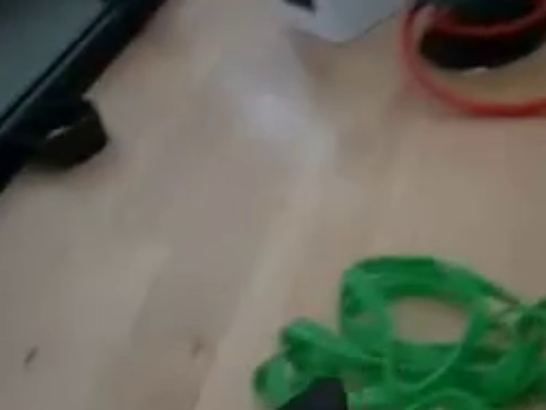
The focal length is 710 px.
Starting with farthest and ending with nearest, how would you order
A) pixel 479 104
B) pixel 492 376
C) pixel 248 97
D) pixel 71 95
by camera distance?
pixel 71 95 → pixel 248 97 → pixel 479 104 → pixel 492 376

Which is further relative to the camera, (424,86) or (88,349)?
(424,86)

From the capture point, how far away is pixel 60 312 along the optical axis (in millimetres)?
295

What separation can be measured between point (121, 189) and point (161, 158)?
24 mm

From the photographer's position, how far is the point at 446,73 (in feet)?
1.080

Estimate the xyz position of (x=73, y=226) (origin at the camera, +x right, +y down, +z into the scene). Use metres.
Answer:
(-0.087, 0.011, 0.344)

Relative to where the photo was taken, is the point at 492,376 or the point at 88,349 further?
the point at 88,349

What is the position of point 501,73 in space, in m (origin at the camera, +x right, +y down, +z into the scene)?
(0.102, -0.059, 0.312)

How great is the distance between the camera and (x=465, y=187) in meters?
0.260

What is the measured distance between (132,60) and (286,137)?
177 millimetres

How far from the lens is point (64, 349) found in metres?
0.276

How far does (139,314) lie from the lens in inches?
10.88

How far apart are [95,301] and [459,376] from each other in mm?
158

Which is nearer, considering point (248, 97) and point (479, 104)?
point (479, 104)

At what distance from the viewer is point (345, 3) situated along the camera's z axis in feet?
1.245

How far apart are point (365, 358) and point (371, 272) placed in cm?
4.0

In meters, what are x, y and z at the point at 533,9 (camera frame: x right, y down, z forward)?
(0.118, -0.089, 0.316)

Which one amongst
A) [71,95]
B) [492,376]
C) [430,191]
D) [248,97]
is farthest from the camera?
[71,95]

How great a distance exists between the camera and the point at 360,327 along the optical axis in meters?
0.221

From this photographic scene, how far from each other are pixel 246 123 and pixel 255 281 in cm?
11.7

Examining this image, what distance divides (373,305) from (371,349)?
0.063 ft

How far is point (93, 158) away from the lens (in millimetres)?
390

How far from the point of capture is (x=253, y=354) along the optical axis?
0.775 feet
